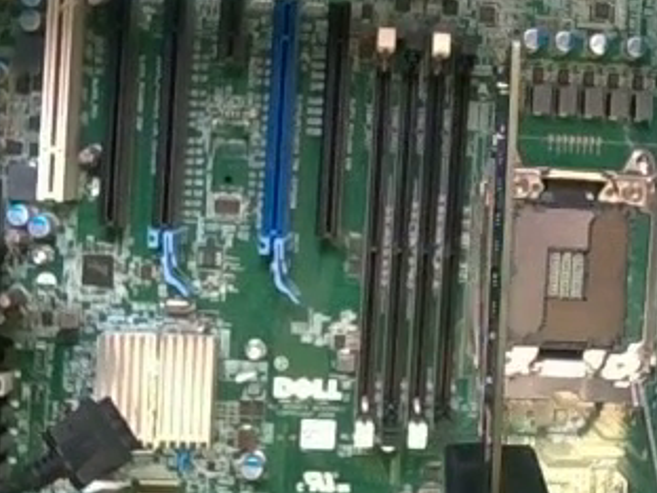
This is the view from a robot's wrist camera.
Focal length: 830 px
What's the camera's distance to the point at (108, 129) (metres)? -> 0.317m
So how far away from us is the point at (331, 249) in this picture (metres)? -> 0.329m
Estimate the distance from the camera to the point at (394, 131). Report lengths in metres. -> 0.321m
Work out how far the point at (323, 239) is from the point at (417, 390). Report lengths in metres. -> 0.071m
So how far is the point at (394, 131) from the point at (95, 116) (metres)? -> 0.115m
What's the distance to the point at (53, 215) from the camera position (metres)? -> 0.330m
